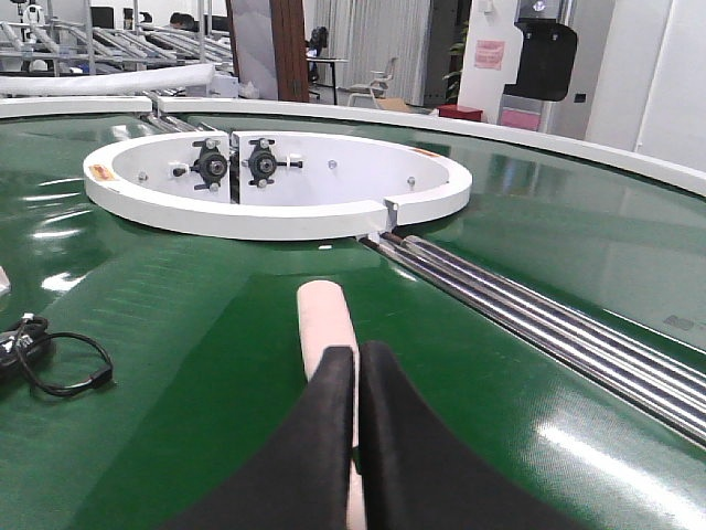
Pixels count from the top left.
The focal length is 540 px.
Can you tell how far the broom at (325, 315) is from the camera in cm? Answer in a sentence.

The camera depth at the broom at (325, 315) is 40.2 cm.

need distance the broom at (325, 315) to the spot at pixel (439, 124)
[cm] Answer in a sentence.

Going straight from the broom at (325, 315) to the spot at pixel (439, 124) covers 137.7 cm.

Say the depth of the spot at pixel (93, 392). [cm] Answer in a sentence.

The camera is separated from the spot at pixel (93, 392) by 39.2 cm.

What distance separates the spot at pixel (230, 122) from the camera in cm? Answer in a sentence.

From where the picture was taken, the spot at pixel (230, 122) is about 153.6 cm away.

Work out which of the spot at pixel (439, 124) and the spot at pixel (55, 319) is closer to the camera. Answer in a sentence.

Out of the spot at pixel (439, 124) and the spot at pixel (55, 319), closest to the camera is the spot at pixel (55, 319).

